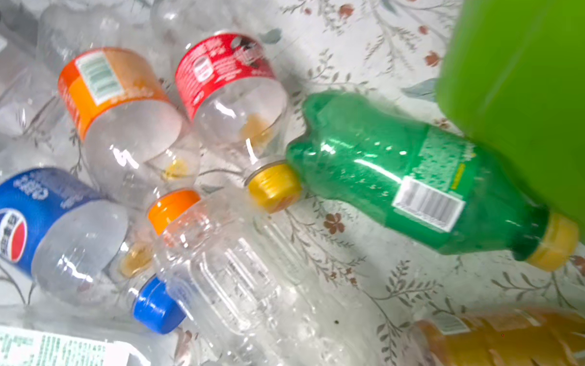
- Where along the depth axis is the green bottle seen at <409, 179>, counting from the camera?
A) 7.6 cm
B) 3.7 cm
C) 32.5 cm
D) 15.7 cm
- D
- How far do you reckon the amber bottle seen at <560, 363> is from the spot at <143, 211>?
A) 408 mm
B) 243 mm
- B
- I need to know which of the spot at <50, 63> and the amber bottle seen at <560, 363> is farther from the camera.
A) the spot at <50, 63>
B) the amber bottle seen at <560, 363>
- A
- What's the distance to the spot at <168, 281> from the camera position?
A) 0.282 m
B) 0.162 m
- B
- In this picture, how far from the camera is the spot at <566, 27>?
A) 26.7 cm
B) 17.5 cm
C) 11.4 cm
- C
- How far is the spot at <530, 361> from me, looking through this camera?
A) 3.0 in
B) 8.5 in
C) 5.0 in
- C
